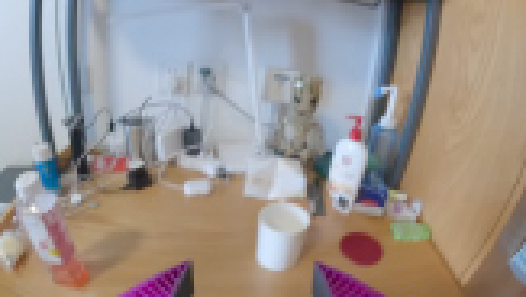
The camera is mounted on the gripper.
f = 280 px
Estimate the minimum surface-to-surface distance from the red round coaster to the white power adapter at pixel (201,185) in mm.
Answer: 287
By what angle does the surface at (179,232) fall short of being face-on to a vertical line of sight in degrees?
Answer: 0
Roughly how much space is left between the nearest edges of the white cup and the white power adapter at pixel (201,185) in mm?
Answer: 179
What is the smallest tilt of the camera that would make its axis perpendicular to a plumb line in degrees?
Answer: 27
